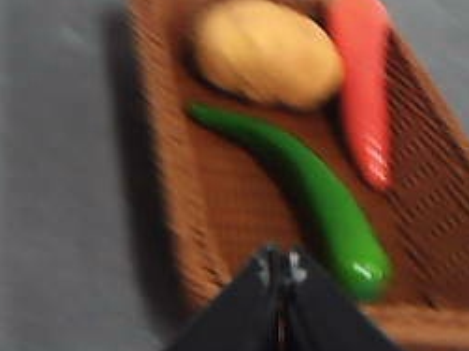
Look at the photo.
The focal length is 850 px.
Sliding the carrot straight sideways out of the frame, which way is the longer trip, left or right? left
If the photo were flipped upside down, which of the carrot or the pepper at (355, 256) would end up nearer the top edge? the pepper
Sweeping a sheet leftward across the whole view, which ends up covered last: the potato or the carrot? the potato
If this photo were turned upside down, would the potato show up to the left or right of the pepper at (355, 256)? right
